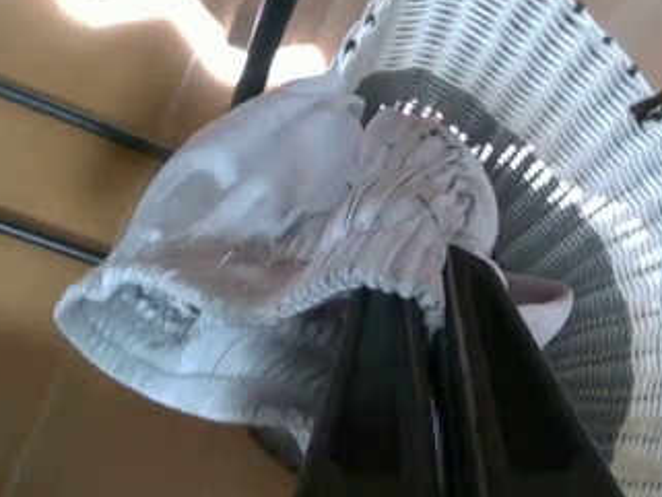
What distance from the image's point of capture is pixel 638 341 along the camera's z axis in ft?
1.906

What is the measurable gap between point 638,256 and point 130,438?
1.807 ft

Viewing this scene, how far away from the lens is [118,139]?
0.816m

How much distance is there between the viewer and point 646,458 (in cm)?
52.5

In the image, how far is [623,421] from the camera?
1.877 ft

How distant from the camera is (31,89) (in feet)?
2.614

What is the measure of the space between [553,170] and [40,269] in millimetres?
551

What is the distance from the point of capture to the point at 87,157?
31.61 inches

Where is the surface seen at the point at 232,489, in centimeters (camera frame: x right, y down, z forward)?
(-11.1, 27.3, 74.7)

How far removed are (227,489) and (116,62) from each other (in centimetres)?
52.0

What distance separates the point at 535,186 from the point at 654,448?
27.4 cm

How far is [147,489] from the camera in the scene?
0.722 metres

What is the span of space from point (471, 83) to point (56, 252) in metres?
0.481

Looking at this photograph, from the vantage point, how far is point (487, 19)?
586 millimetres

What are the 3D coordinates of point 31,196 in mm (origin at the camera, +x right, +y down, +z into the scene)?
(-331, -56, 773)

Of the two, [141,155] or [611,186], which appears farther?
[141,155]

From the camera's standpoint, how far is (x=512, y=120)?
2.125 ft

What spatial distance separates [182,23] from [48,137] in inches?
8.39

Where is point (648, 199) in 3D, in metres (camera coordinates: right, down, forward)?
(0.270, -0.042, 0.554)
